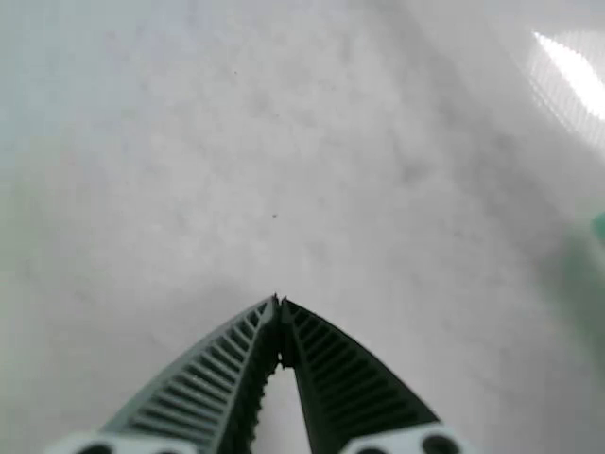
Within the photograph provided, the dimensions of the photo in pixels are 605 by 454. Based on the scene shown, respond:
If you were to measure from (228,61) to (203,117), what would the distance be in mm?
30

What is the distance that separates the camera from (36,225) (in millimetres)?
193

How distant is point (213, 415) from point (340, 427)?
0.083ft

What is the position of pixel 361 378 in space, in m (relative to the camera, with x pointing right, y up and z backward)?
(0.013, -0.034, -0.097)

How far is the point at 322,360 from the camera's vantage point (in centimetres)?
10.4

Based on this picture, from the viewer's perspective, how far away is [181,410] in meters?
0.09

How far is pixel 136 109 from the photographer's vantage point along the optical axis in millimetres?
200

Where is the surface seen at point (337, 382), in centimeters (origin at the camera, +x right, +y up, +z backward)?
(0.8, -3.5, -9.7)

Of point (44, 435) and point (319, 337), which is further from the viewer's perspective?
point (44, 435)

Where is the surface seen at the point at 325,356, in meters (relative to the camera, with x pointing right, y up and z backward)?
(0.006, -0.031, -0.105)

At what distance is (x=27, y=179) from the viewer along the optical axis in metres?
0.20

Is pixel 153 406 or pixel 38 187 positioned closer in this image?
pixel 153 406

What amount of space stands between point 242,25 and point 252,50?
0.01 m

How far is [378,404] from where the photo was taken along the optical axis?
0.290 ft

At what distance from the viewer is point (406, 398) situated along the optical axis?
89 mm

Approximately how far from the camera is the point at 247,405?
9.5cm

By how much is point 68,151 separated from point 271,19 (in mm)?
113

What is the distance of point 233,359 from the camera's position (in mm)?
101

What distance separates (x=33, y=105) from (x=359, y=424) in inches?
8.25

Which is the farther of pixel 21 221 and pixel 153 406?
pixel 21 221

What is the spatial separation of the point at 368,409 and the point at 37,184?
0.600 ft
